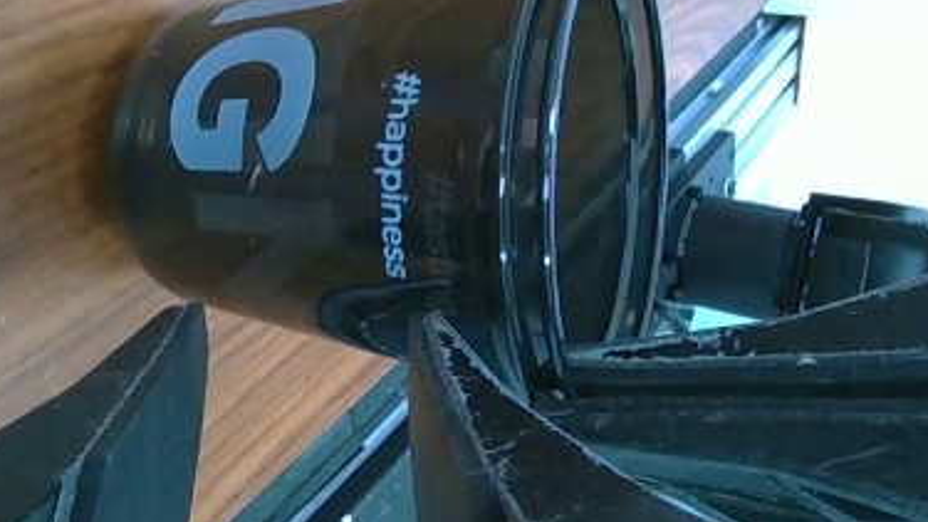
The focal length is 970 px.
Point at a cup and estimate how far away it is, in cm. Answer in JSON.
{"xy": [350, 159], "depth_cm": 15.6}
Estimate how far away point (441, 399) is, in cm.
10.5
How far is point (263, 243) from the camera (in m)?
0.171
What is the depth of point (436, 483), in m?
0.097
